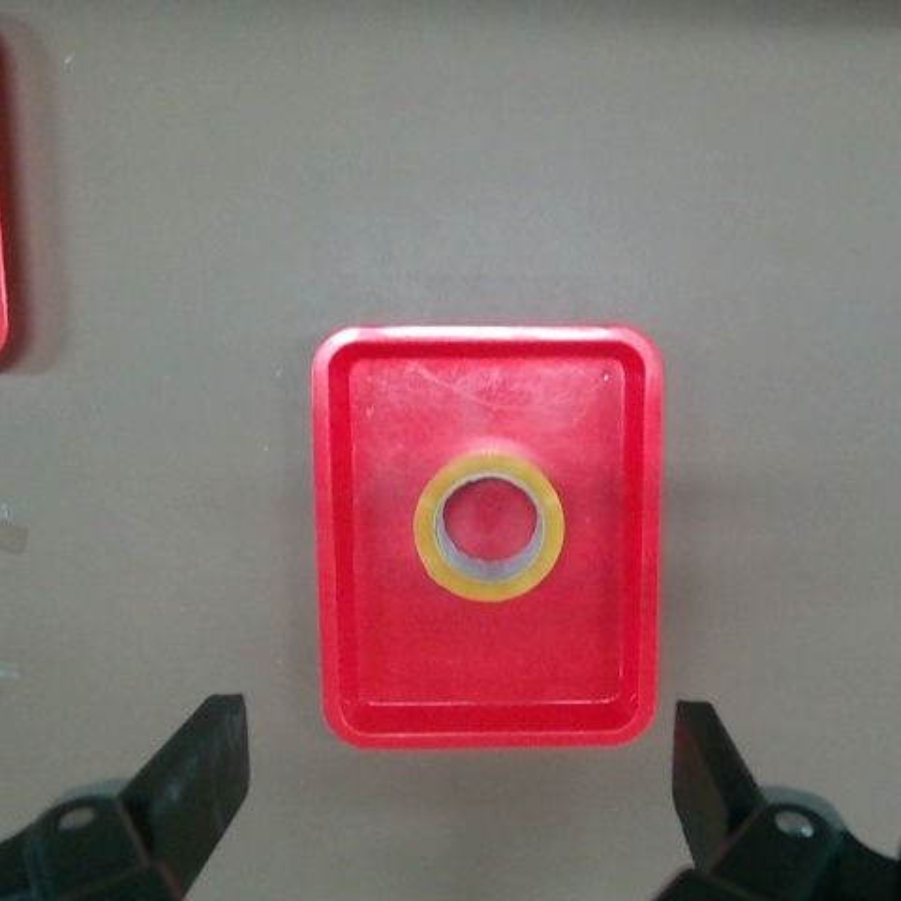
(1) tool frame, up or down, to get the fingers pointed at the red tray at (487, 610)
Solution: down
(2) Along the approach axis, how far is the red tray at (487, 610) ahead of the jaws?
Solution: 42.0 centimeters
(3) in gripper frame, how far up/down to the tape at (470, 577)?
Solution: 7.6 centimeters down
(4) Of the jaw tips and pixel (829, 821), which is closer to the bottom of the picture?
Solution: pixel (829, 821)
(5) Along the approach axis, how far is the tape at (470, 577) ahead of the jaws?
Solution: 37.1 centimeters
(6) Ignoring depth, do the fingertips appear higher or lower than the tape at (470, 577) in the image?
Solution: lower
